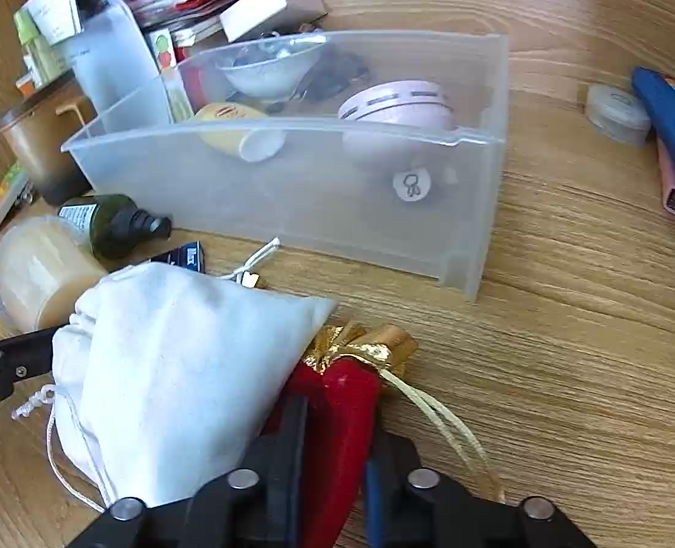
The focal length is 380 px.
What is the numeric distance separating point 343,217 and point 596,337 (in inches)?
4.87

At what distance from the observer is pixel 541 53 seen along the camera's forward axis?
0.268 metres

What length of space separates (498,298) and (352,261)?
71 mm

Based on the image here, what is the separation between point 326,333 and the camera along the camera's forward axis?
0.124 m

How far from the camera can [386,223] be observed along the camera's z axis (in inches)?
5.92

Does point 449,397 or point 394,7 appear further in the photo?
point 394,7

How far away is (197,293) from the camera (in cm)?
11.4

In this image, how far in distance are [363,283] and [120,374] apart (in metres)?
0.111

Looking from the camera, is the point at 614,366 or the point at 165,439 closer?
the point at 165,439

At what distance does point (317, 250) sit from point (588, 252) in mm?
143

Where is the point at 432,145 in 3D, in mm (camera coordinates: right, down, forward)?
(30, -41, 111)

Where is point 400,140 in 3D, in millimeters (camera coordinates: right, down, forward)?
(20, -43, 114)

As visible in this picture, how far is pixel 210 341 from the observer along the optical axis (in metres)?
0.103

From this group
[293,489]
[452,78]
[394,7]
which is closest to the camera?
[293,489]

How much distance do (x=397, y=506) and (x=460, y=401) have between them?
0.069m

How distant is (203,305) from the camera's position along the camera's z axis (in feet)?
0.364

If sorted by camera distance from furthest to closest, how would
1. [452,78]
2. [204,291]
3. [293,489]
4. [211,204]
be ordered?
[452,78] → [211,204] → [204,291] → [293,489]

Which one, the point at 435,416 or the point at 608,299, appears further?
the point at 608,299

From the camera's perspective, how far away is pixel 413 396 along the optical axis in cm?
12.2

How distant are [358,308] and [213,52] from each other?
270 millimetres

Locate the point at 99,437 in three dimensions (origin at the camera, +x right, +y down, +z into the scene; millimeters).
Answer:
(-73, 48, 89)

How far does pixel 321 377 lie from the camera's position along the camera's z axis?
11.0cm

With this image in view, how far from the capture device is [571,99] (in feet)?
0.933
